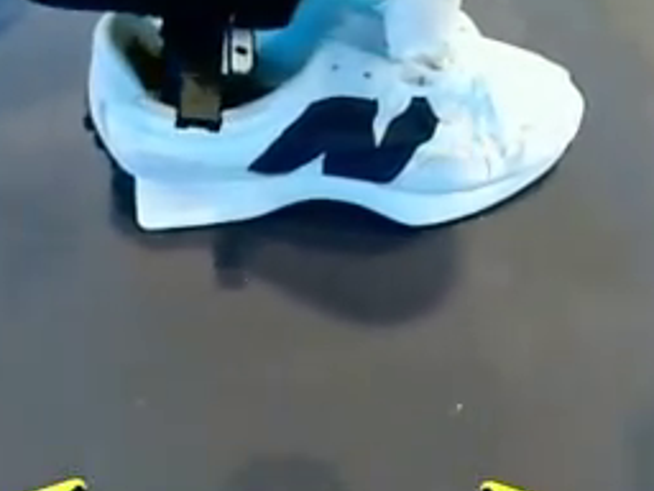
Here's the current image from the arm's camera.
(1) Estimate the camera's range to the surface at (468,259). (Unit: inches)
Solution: around 12.1 in
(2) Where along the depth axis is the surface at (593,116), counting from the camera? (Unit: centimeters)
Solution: around 37.0 cm
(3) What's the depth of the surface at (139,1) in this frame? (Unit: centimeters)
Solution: around 17.0 cm
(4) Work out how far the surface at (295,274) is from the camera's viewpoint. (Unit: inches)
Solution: around 11.7 in
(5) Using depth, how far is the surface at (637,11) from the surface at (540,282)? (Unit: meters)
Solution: around 0.355 m
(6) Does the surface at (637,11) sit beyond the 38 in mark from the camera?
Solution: no
